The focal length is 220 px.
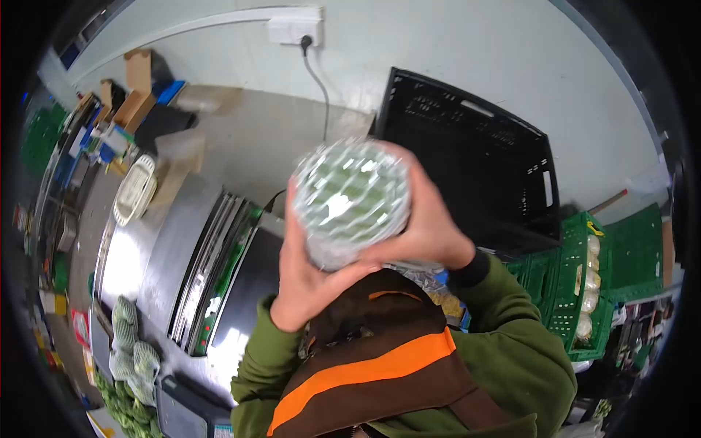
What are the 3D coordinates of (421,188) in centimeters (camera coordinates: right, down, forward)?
(7.7, -2.5, 22.8)

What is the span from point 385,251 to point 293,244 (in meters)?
0.092

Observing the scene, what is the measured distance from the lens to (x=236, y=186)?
826 millimetres

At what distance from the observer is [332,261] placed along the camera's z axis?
22.8 cm

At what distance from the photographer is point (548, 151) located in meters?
0.511

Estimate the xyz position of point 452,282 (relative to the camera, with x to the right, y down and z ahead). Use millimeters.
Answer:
(163, 112, 315)

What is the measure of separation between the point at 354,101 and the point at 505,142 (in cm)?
60.5

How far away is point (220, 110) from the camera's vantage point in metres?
0.808

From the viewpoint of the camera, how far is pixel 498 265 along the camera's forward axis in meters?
0.277

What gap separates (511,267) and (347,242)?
130.9 centimetres

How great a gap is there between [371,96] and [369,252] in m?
0.752

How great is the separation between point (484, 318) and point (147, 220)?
3.642ft

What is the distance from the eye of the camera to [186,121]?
81.2cm

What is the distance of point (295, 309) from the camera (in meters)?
0.233

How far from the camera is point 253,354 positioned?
25.7cm

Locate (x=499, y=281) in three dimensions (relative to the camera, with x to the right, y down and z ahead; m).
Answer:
(0.227, 0.105, 0.270)

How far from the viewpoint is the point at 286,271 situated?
0.767ft

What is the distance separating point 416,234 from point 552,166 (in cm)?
67.9
